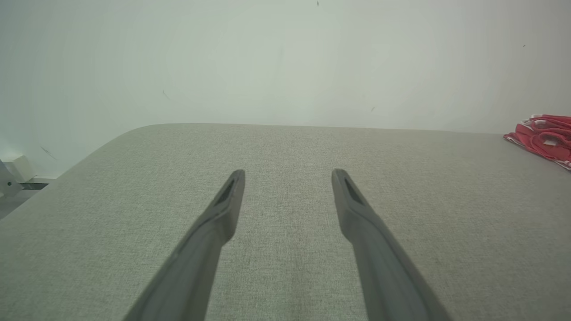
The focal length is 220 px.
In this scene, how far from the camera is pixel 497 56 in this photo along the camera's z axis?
1.854ft

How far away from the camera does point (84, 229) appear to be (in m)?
0.22

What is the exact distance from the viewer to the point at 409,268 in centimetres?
5.9

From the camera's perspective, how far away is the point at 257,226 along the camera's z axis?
0.23m

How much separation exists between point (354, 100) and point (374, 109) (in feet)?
0.22

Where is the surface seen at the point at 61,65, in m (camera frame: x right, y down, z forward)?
(-0.618, -0.288, 0.548)

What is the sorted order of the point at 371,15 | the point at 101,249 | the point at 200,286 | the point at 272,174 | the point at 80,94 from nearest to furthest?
the point at 200,286, the point at 101,249, the point at 272,174, the point at 371,15, the point at 80,94

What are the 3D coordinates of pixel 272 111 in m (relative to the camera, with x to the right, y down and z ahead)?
(-0.039, -0.174, 0.638)

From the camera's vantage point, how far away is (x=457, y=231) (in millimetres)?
233

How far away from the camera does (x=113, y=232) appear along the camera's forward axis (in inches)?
8.66

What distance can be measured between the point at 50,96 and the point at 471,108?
1267 millimetres

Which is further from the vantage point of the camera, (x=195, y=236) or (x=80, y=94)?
(x=80, y=94)

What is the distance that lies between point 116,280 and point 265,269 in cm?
13.1

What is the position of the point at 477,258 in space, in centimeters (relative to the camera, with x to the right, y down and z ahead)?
(19.4, 9.0, 20.7)

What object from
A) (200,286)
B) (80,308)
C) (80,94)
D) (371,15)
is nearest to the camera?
(200,286)

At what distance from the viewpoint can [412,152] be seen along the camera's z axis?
14.79 inches

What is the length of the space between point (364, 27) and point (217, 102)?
44.0 centimetres

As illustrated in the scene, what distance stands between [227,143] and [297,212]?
20.2 cm

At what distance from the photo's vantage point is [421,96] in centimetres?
62.2

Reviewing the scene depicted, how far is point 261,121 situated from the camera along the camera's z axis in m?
0.65

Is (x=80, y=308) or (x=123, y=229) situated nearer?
(x=80, y=308)

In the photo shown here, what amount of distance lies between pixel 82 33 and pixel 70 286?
0.66 meters

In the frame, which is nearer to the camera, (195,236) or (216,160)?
(195,236)
